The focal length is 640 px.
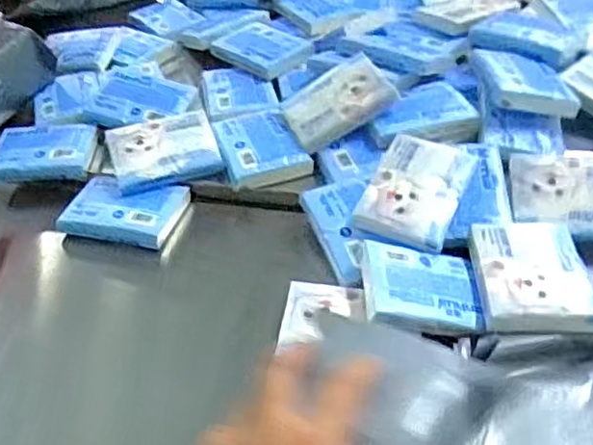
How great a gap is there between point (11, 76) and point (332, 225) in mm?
444

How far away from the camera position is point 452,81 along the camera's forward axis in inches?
29.93

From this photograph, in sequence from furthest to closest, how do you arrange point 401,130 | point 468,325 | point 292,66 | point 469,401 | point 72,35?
point 72,35 → point 292,66 → point 401,130 → point 468,325 → point 469,401

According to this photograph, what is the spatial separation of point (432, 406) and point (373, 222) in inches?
9.82

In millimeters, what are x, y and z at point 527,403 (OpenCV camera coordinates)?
(170, 133, 481)

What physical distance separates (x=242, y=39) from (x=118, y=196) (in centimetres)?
31.1

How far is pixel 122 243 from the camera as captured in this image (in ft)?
2.140

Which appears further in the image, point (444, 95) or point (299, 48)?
point (299, 48)

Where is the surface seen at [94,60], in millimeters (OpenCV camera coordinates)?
(-273, -220, 853)

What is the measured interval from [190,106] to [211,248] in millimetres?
196

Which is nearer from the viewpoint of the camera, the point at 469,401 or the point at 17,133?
the point at 469,401

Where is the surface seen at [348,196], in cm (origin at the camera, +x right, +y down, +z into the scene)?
(5.1, -2.6, 63.6)

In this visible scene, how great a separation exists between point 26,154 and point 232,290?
11.77 inches

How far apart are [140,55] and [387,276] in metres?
0.518

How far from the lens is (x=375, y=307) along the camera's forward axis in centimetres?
51.2

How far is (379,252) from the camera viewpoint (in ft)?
1.829

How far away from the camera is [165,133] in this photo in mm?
703

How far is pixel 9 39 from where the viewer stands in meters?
0.749

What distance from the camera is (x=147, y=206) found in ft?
2.151

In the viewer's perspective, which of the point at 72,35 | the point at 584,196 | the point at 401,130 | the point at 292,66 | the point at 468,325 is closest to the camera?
the point at 468,325

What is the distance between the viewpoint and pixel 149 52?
87.3cm

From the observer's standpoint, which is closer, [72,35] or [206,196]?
[206,196]

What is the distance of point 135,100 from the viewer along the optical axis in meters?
0.756
